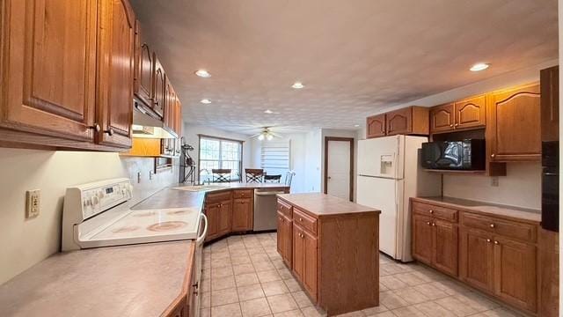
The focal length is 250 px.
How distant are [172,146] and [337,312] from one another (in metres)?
2.64

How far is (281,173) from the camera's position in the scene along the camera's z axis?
8539mm

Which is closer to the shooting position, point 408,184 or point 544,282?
point 544,282

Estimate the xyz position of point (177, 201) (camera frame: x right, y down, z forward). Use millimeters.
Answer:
(-1082, 443, 2646)

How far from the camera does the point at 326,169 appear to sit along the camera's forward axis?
6898 mm

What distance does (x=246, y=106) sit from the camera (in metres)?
4.38

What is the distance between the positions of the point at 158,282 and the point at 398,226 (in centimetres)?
302

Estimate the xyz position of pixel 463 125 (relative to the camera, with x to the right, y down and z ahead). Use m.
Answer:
(2.06, -0.37, 2.89)

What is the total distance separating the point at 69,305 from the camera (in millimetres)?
794

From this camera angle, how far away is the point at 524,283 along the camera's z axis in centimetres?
212

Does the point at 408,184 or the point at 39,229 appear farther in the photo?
the point at 408,184

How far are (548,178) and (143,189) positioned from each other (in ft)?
11.8

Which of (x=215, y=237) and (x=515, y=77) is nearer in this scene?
(x=515, y=77)

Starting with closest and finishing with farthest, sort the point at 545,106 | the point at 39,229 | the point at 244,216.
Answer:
1. the point at 39,229
2. the point at 545,106
3. the point at 244,216

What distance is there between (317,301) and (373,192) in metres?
1.92

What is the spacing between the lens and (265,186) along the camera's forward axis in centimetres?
454

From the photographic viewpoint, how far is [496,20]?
1682 millimetres

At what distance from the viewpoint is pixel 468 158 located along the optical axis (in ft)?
8.96

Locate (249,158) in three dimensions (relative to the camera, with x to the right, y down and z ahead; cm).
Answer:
(-110, 2, 875)

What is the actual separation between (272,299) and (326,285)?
0.60 metres

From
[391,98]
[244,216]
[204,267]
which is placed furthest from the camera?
[244,216]

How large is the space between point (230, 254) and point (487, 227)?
2963 millimetres

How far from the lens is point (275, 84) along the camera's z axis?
3180 mm
